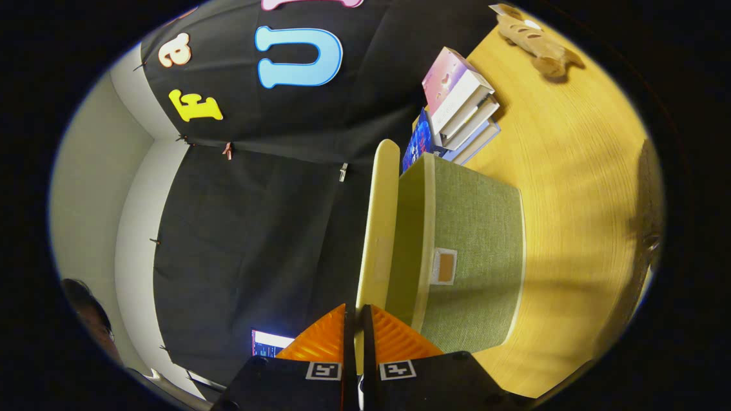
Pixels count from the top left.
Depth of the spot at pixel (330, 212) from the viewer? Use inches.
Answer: 42.7 in
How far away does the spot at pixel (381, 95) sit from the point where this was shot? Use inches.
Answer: 28.6 in
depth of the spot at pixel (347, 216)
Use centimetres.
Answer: 108.0 cm
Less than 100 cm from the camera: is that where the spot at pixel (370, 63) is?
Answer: yep
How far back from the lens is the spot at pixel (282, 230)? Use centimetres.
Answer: 102.4 cm
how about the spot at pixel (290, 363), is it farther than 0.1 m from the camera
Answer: nope
